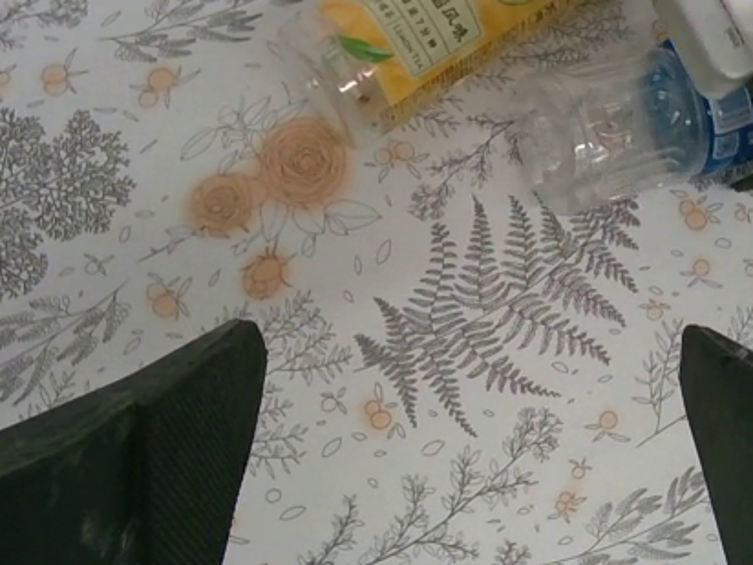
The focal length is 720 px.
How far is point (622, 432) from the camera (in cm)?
33.8
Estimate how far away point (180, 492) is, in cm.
10.3
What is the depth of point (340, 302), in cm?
33.1
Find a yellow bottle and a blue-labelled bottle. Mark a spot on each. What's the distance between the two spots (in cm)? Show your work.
Yellow bottle: pixel (393, 39), depth ≈ 29.2 cm
Blue-labelled bottle: pixel (618, 127), depth ≈ 36.3 cm
Offset in the image plane ≈ 11.0 cm
Depth offset = 36.3 − 29.2 = 7.1 cm
Total distance = √(offset in the image plane² + depth offset²) = √(11.0² + 7.1²) = 13.1 cm
